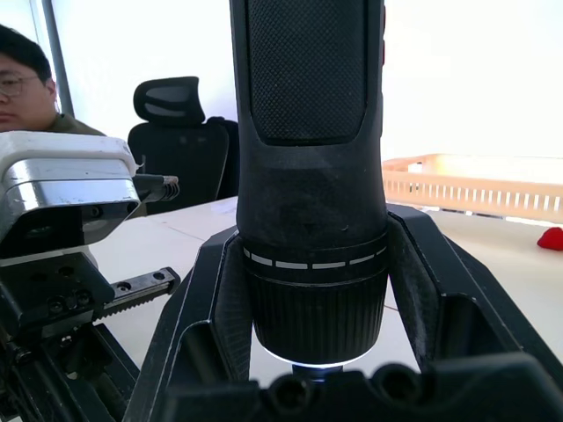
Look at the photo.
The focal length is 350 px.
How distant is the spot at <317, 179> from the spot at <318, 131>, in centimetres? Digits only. 1.0
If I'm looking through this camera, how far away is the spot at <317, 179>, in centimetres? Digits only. 7.1
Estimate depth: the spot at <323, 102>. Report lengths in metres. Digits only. 0.068
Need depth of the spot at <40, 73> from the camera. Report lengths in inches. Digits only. 31.9
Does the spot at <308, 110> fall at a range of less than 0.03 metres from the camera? No.
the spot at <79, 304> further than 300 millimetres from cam No.
